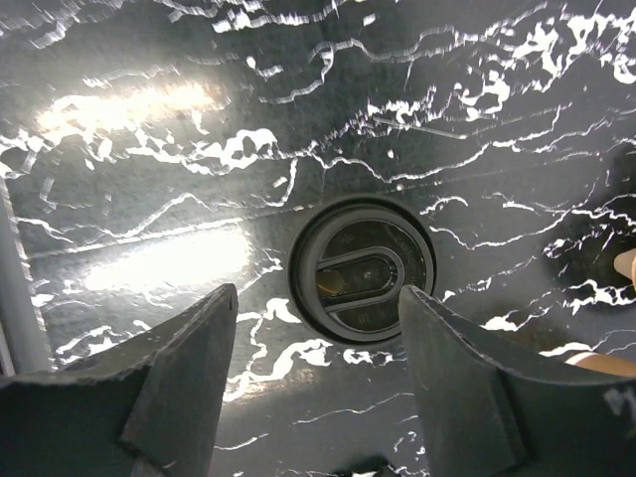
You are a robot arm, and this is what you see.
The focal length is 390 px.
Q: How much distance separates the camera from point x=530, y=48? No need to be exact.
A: About 31cm
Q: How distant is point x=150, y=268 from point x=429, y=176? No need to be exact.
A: About 23cm
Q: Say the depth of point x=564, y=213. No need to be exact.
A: About 32cm
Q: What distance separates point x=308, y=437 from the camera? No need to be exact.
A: About 32cm
